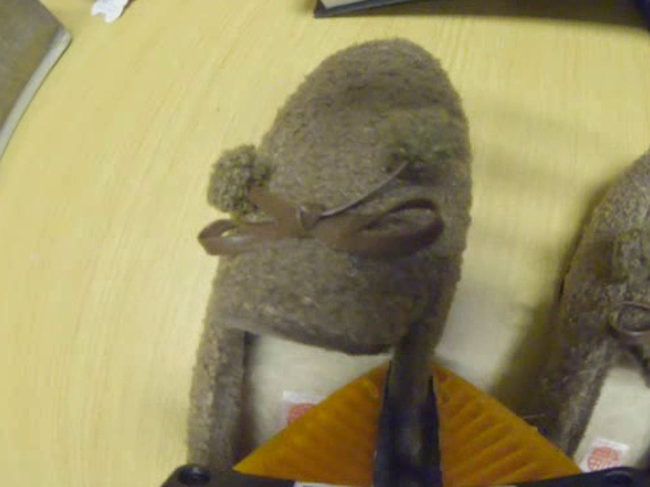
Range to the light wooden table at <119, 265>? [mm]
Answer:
around 201 millimeters
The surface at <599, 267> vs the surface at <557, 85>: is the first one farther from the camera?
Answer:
no
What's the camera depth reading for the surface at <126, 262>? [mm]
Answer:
around 201 millimeters
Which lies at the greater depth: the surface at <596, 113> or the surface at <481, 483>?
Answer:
the surface at <596, 113>
